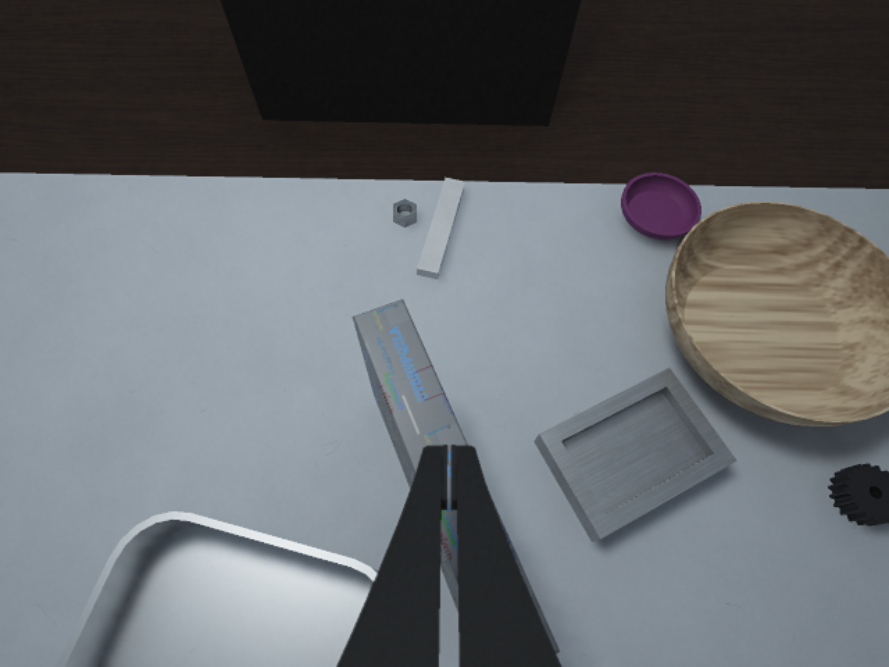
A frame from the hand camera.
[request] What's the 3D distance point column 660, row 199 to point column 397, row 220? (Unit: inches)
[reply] 7.4 in.
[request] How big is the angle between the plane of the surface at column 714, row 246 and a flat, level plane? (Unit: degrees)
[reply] 49 deg.
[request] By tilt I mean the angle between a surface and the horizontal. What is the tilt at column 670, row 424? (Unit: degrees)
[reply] 0 deg.
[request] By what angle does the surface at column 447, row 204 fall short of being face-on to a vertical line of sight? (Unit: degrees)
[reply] 1 deg.
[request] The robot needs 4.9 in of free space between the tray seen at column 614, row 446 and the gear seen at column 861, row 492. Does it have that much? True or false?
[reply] False.
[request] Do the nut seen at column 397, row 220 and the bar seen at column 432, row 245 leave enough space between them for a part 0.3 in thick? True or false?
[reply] True.
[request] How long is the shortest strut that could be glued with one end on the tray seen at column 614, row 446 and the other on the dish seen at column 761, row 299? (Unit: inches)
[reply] 0.4 in.
